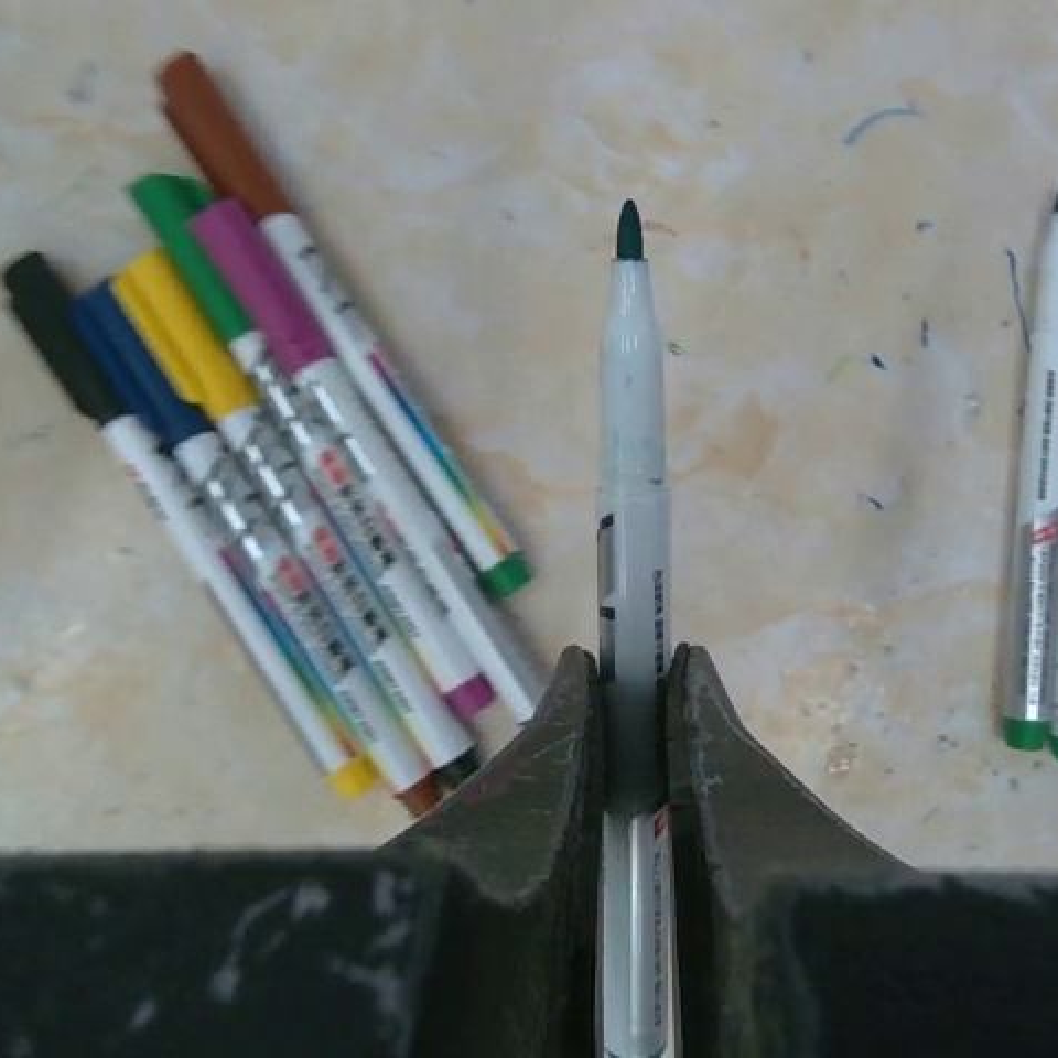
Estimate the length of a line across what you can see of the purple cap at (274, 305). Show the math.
Real span ≈ 4.0 cm
Edges: (209, 207), (312, 362)
Span in pixels = √((312 - 209)² + (362 - 207)²) = 186 px
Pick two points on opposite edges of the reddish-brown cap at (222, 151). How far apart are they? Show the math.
Real span ≈ 4.1 cm
Edges: (166, 59), (263, 217)
Span in pixels = √((263 - 166)² + (217 - 59)²) = 185 px
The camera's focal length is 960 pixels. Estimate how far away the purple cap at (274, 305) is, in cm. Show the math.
Distance = focal length × real span / span in pixels = 960 × 4.0 / 186 = 20.6 cm
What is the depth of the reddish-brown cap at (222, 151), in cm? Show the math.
Distance = focal length × real span / span in pixels = 960 × 4.1 / 185 = 21.3 cm
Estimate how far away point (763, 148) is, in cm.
22.9
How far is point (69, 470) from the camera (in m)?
0.22
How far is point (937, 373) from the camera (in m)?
0.23
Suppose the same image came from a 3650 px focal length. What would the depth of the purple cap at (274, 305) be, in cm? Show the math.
Distance = focal length × real span / span in pixels = 3650 × 4.0 / 186 = 78.5 cm
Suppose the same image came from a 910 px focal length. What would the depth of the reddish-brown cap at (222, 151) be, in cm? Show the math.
Distance = focal length × real span / span in pixels = 910 × 4.1 / 185 = 20.2 cm
